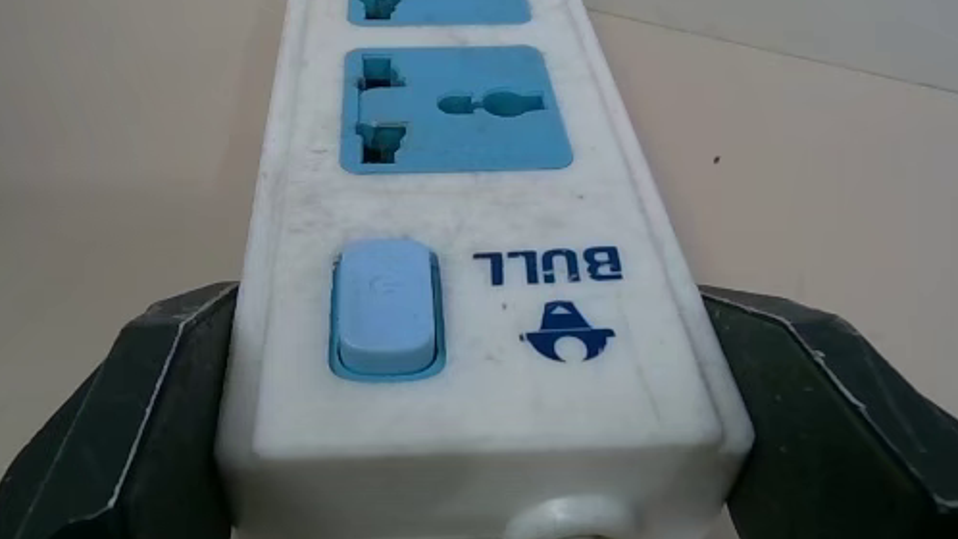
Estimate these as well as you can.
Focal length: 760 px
If a sorter got both items wrong, which would it have put in the 'large' bin: the blue switch or the power strip?

the blue switch

Suppose the right arm holds the blue switch and the left arm holds the power strip, each across its width. Which arm has its fingers farther apart, left arm or right arm?

left arm

